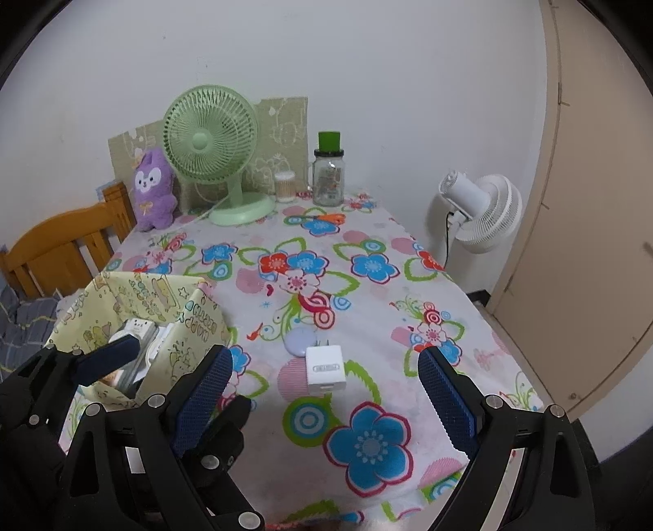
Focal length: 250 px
Prompt: The camera defines the axes x right, y down, z forward. What's the position of the white plug-in charger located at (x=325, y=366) relative to it in mm?
Response: (1, 88, 245)

Prompt: What is the position of the white fan expressed in the camera frame? Axes: x right, y down, z forward. Answer in mm.
Response: (501, -224, 639)

